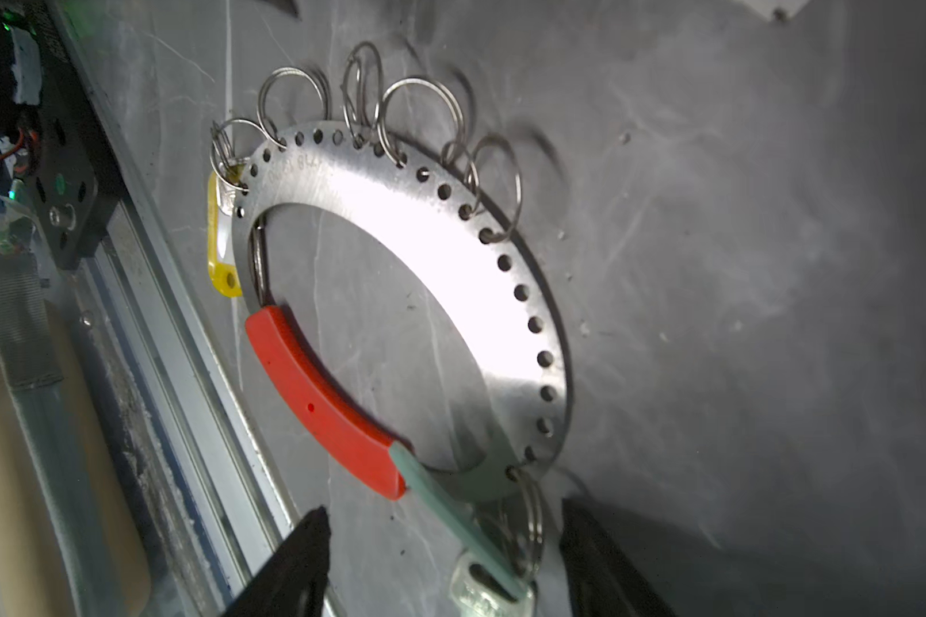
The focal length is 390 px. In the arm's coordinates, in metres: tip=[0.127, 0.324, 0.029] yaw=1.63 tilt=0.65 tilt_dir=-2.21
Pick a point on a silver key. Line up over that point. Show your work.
Silver key: at (488, 608)
Where the gripper would land: (456, 509)
Gap right in the image ≈ 0.005 m
Gap up in the image ≈ -0.031 m
Image right, in the arm's axes = (cos(yaw), sin(yaw)) = (cos(1.63), sin(1.63)) = (-0.059, 0.998)
Image up, in the arm's axes = (-sin(yaw), cos(yaw)) = (-0.998, -0.059)
Move = gap right × image right + gap up × image up = 0.005 × (-0.059, 0.998) + (-0.031) × (-0.998, -0.059) = (0.031, 0.007) m
Goal = tip + move = (0.127, 0.324) + (0.031, 0.007) = (0.158, 0.331) m
Distance to move = √(0.031² + 0.007²) = 0.032 m
Lined up before moving (within 0.02 m)? 0.032 ≥ 0.02, so no
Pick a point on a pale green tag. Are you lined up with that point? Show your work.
Pale green tag: at (457, 530)
Where the gripper would land: (456, 509)
Gap right in the image ≈ 0.001 m
Gap up in the image ≈ -0.005 m
Image right, in the arm's axes = (cos(yaw), sin(yaw)) = (cos(1.63), sin(1.63)) = (-0.059, 0.998)
Image up, in the arm's axes = (-sin(yaw), cos(yaw)) = (-0.998, -0.059)
Move = gap right × image right + gap up × image up = 0.001 × (-0.059, 0.998) + (-0.005) × (-0.998, -0.059) = (0.005, 0.001) m
Goal = tip + move = (0.127, 0.324) + (0.005, 0.001) = (0.132, 0.325) m
Distance to move = √(0.005² + 0.001²) = 0.005 m
Lined up (within 0.02 m)? 0.005 < 0.02, so yes
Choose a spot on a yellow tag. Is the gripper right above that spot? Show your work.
Yellow tag: at (221, 244)
Where the gripper would land: (456, 509)
Gap right in the image ≈ -0.106 m
Gap up in the image ≈ 0.069 m
Image right, in the arm's axes = (cos(yaw), sin(yaw)) = (cos(1.63), sin(1.63)) = (-0.059, 0.998)
Image up, in the arm's axes = (-sin(yaw), cos(yaw)) = (-0.998, -0.059)
Move = gap right × image right + gap up × image up = -0.106 × (-0.059, 0.998) + 0.069 × (-0.998, -0.059) = (-0.063, -0.110) m
Goal = tip + move = (0.127, 0.324) + (-0.063, -0.110) = (0.064, 0.214) m
Distance to move = √((-0.063)² + (-0.110)²) = 0.127 m
Lined up (within 0.02 m)? 0.127 ≥ 0.02, so no
